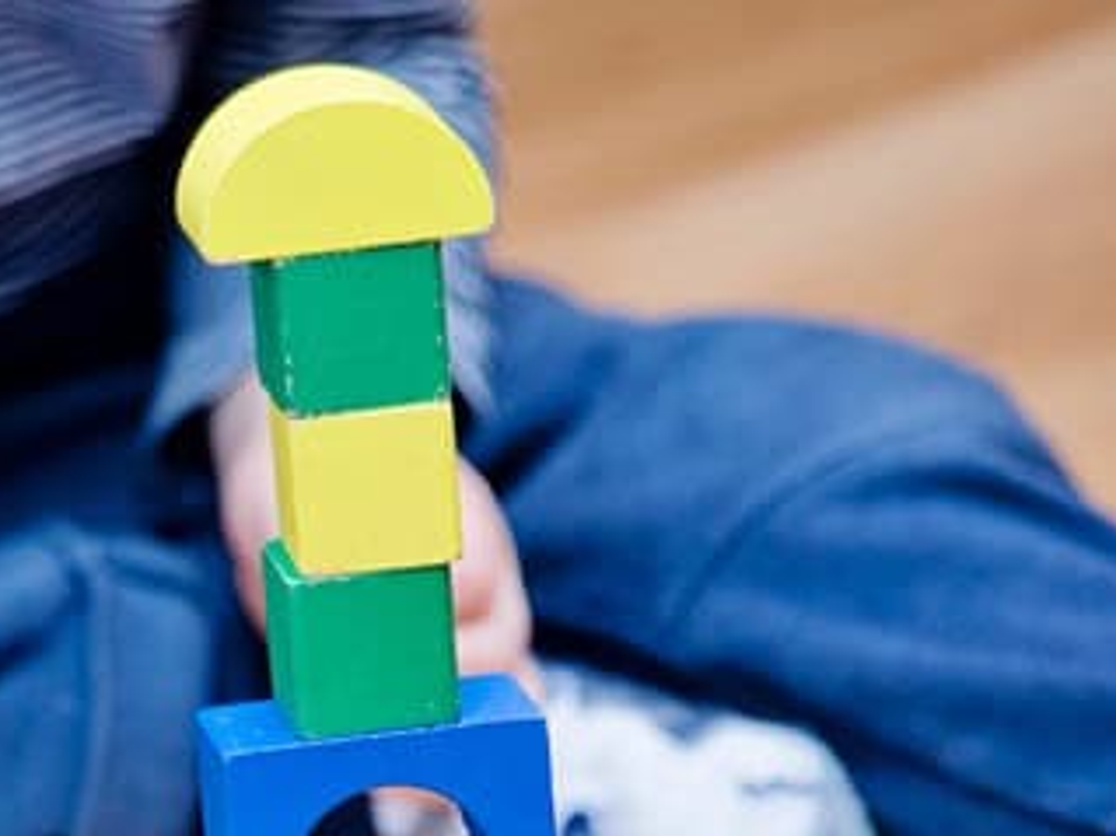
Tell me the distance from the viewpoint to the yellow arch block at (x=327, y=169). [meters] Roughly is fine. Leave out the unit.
0.9

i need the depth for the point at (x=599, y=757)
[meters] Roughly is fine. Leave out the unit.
1.3

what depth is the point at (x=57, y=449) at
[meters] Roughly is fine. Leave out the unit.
1.4

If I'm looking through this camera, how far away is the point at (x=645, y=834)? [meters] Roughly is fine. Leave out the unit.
1.3

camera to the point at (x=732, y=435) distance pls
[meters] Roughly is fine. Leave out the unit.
1.3

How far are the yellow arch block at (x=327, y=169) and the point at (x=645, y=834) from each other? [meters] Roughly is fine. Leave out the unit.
0.4

